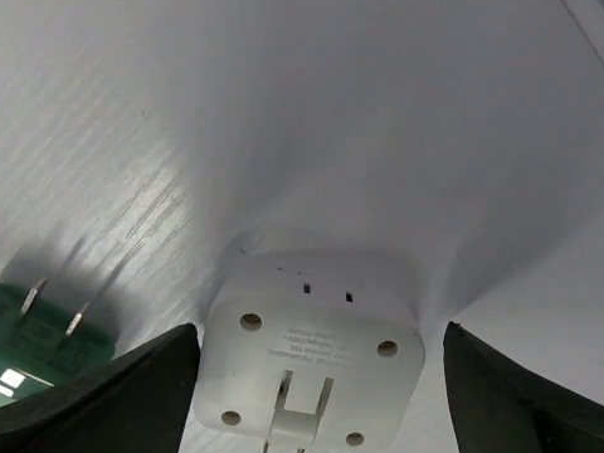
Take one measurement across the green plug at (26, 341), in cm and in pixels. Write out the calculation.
Actual span: about 2.8 cm
Endpoints: (3, 393), (45, 302)
Span in the image = sqrt((45 - 3)^2 + (393 - 302)^2) = 100 px
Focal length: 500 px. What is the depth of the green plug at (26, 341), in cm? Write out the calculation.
Depth = focal length * actual span / span in the image = 500 * 2.8 / 100 = 14.0 cm
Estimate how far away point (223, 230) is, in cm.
14.0
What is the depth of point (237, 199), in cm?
13.6
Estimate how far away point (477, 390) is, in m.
0.111
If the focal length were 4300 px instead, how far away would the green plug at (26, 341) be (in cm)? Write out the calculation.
Depth = focal length * actual span / span in the image = 4300 * 2.8 / 100 = 120.4 cm
